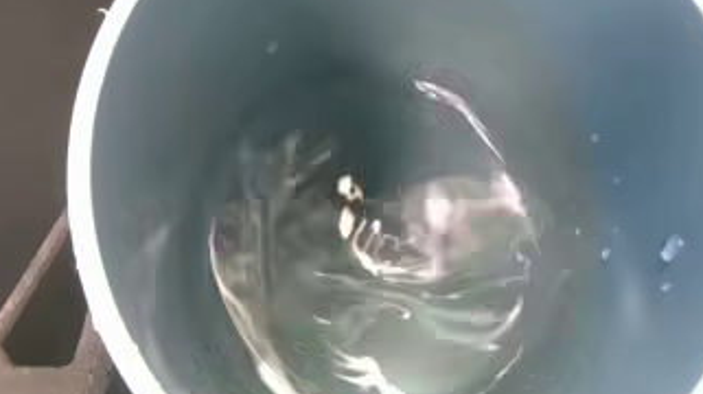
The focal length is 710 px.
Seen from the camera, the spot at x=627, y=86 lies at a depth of 8.9 centimeters.
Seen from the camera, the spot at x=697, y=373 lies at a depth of 6.8 centimeters.
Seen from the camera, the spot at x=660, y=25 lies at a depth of 8.0 centimeters.
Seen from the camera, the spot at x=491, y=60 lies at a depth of 10.8 centimeters.
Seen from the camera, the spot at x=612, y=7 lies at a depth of 8.5 centimeters.
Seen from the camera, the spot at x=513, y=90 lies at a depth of 11.1 centimeters.
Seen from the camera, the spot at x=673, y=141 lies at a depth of 8.4 centimeters.
